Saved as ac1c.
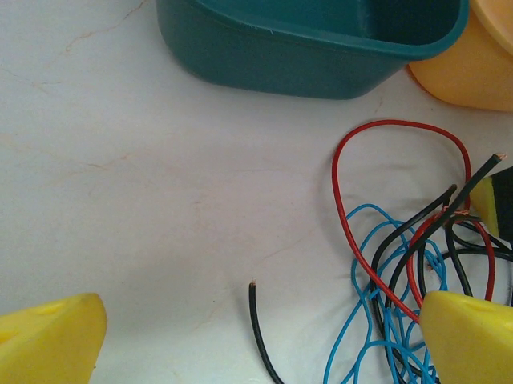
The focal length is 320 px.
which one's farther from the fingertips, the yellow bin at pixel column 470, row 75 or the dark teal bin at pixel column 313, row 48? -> the yellow bin
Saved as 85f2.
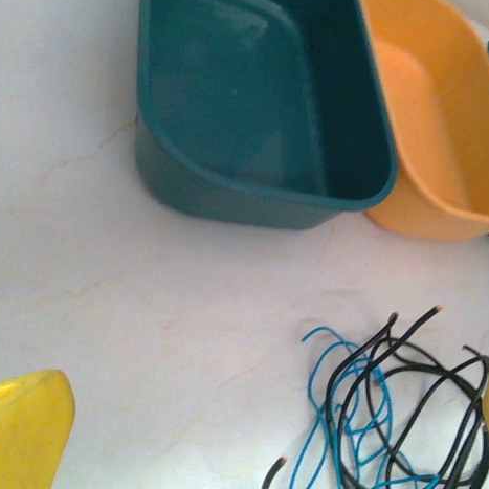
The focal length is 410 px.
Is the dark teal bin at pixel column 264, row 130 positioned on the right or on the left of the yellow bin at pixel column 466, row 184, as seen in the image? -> left
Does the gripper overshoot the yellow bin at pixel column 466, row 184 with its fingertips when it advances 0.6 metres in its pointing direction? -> yes
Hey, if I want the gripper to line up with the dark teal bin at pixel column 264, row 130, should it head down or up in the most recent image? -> up
